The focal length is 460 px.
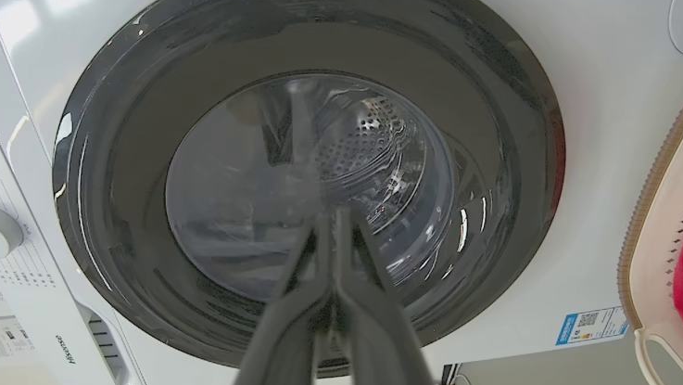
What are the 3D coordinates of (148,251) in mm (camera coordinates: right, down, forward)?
(-199, 61, 471)

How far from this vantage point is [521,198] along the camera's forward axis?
0.459 meters

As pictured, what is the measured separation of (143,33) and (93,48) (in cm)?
7.4

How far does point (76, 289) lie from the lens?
533 millimetres

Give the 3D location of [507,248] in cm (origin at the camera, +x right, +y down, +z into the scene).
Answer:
(18.0, 5.9, 50.2)

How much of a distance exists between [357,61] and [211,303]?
331mm

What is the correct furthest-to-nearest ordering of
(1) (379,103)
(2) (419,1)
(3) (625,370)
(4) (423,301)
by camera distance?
(3) (625,370) > (4) (423,301) > (1) (379,103) > (2) (419,1)

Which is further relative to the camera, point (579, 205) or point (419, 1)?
point (579, 205)

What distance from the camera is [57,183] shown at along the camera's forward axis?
0.398m

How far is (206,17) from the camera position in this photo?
0.322 metres

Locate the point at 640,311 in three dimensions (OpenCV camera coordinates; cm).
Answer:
(31.3, 12.4, 48.8)

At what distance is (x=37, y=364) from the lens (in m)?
0.672

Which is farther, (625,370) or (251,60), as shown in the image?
(625,370)

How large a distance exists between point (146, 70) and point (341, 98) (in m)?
0.186

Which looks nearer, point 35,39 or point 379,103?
point 35,39

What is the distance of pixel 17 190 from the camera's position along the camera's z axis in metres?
0.446

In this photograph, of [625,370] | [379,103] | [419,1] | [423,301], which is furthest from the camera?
[625,370]

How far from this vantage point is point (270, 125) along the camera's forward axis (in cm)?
45.3

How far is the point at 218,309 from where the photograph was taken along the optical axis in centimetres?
53.6

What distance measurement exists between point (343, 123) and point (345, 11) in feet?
0.489

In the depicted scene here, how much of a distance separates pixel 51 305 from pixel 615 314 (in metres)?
0.737

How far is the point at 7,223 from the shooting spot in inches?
18.31

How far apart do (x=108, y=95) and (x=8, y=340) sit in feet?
1.498
